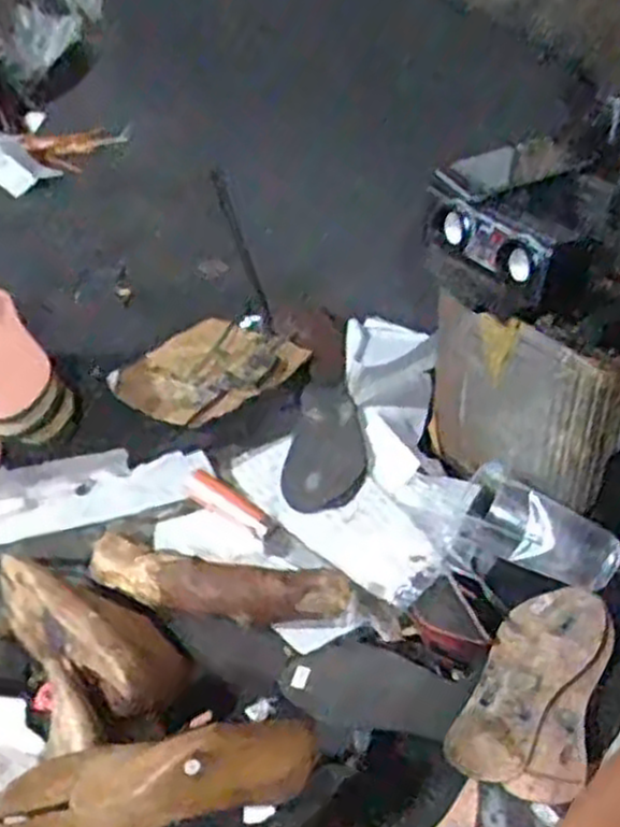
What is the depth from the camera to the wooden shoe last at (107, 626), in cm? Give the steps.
Opposite edges: (0, 560), (184, 689)
Actual size across the line of sight ≈ 21.1 cm
Size in pixels = √((184 − 0)² + (689 − 560)²) = 225 px
Focal length ≈ 850 px
Distance from the camera = focal length × actual size / size in pixels = 850 × 21.1 / 225 = 79.7 cm
